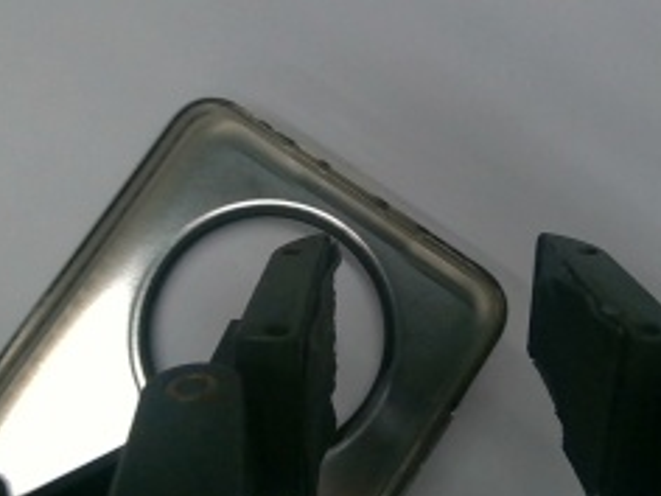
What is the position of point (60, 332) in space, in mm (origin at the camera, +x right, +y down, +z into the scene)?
(-57, 18, 135)

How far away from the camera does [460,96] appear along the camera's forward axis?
14.0 centimetres

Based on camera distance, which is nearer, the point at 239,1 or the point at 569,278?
the point at 569,278

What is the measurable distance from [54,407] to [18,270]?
31mm

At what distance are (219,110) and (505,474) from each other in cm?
10.3

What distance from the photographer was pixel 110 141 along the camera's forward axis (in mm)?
141

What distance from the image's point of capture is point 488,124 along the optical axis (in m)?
0.139

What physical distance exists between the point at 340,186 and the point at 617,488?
0.085 meters

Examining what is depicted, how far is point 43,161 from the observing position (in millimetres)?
141

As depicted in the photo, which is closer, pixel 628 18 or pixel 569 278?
pixel 569 278

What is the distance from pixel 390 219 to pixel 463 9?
0.055m

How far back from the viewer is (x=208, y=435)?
0.062 meters

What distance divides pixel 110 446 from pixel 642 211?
0.420 feet

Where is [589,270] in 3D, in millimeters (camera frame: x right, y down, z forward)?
(36, 3, 83)

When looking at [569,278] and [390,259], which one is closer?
[569,278]

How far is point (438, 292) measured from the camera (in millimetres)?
131

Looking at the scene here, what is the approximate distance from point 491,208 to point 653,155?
4.1 centimetres

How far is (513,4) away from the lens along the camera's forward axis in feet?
0.468

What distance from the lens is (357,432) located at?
0.420 ft

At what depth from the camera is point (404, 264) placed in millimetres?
132

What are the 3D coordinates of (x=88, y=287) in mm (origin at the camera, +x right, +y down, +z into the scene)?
(-52, 8, 136)
